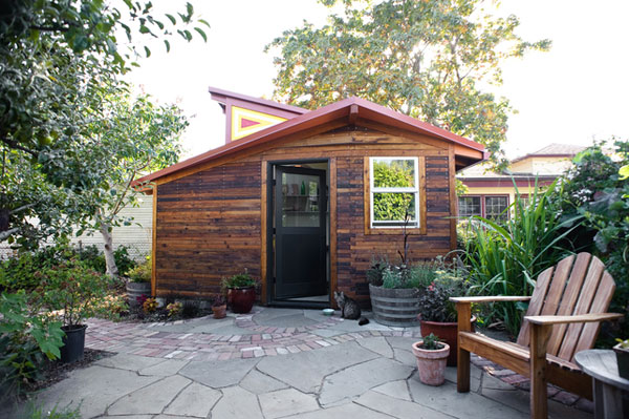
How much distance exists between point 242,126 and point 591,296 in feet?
23.7

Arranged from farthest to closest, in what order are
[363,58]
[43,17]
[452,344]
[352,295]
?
[363,58], [352,295], [452,344], [43,17]

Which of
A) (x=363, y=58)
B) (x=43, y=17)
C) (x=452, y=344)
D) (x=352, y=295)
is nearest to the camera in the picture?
(x=43, y=17)

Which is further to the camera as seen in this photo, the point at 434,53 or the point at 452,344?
the point at 434,53

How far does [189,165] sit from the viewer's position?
582cm

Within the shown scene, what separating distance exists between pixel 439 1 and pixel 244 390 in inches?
438

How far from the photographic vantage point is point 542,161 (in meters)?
15.8

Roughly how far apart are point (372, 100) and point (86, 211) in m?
9.61

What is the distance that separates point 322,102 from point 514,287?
940 cm

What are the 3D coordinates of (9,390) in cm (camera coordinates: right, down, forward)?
(-203, 120, 239)

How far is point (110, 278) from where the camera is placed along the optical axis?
12.2 feet

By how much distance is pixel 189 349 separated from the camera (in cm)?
370

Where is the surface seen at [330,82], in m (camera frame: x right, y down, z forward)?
(0.49, -3.82, 10.79)

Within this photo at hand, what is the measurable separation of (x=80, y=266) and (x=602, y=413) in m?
4.26

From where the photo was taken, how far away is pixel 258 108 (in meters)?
8.23

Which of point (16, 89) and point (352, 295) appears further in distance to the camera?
point (352, 295)

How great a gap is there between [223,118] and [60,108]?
24.7ft

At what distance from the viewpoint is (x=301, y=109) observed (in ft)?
28.0

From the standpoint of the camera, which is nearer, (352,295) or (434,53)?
(352,295)

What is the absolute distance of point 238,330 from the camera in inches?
172

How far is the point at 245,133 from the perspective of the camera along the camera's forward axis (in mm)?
8133

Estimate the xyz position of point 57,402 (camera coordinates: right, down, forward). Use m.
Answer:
(-1.79, 1.34, 2.50)

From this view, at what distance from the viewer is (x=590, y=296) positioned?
2.26 metres
